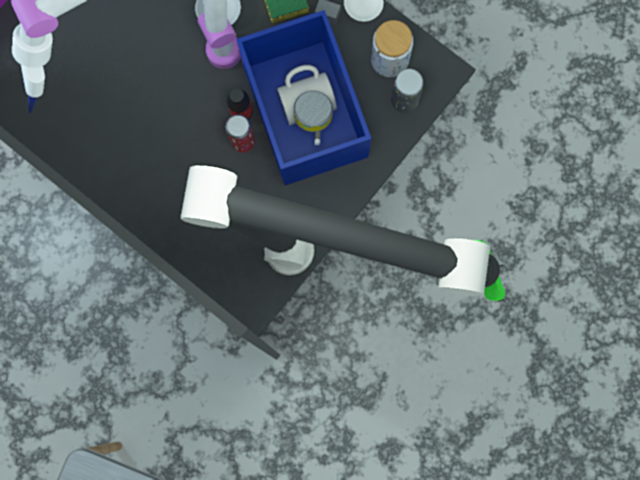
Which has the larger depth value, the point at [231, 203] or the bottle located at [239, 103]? The bottle located at [239, 103]
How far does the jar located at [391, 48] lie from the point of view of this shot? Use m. 2.1 meters
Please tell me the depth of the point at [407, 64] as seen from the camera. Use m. 2.3 meters
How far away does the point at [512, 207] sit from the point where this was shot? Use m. 3.1 meters
